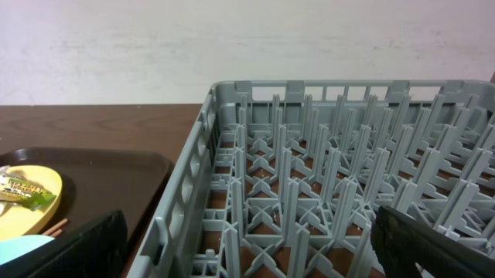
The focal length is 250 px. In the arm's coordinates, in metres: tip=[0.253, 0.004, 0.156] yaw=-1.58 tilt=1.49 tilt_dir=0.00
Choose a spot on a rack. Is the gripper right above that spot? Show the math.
Rack: pixel (309, 194)
Spot straight below the gripper: below the picture
Offset right in the picture ≈ 0.077 m
Offset up in the picture ≈ 0.188 m
Picture right, in the arm's axes = (cos(yaw), sin(yaw)) = (cos(-1.58), sin(-1.58)) = (-0.009, -1.000)
Picture up, in the arm's axes = (-sin(yaw), cos(yaw)) = (1.000, -0.009)
Move = offset right × picture right + offset up × picture up = 0.077 × (-0.009, -1.000) + 0.188 × (1.000, -0.009) = (0.187, -0.079) m
Goal = tip + move = (0.253, 0.004) + (0.187, -0.079) = (0.440, -0.075) m
Length of the move = √(0.187² + (-0.079)²) = 0.203 m
Lined up (within 0.02 m)? 0.203 ≥ 0.02, so no
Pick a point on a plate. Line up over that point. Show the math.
Plate: pixel (39, 208)
Spot straight below the gripper: below the picture
Offset right in the picture ≈ -0.262 m
Offset up in the picture ≈ 0.158 m
Picture right, in the arm's axes = (cos(yaw), sin(yaw)) = (cos(-1.58), sin(-1.58)) = (-0.009, -1.000)
Picture up, in the arm's axes = (-sin(yaw), cos(yaw)) = (1.000, -0.009)
Move = offset right × picture right + offset up × picture up = -0.262 × (-0.009, -1.000) + 0.158 × (1.000, -0.009) = (0.160, 0.261) m
Goal = tip + move = (0.253, 0.004) + (0.160, 0.261) = (0.413, 0.265) m
Length of the move = √(0.160² + 0.261²) = 0.306 m
Lined up already (within 0.02 m)? 0.306 ≥ 0.02, so no
